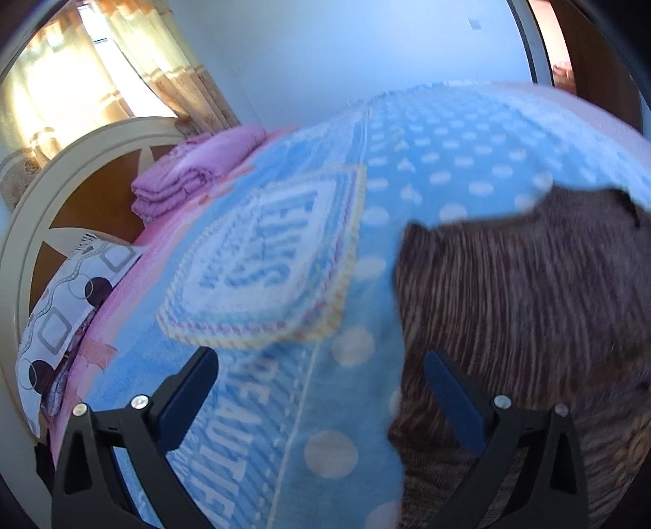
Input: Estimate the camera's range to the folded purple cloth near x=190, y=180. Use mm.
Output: 729
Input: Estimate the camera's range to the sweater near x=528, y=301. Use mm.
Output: 121
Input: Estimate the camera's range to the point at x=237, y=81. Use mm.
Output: 1567
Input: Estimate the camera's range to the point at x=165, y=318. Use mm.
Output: 283
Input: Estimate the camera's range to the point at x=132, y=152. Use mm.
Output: 785
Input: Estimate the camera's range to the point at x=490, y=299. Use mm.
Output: 135
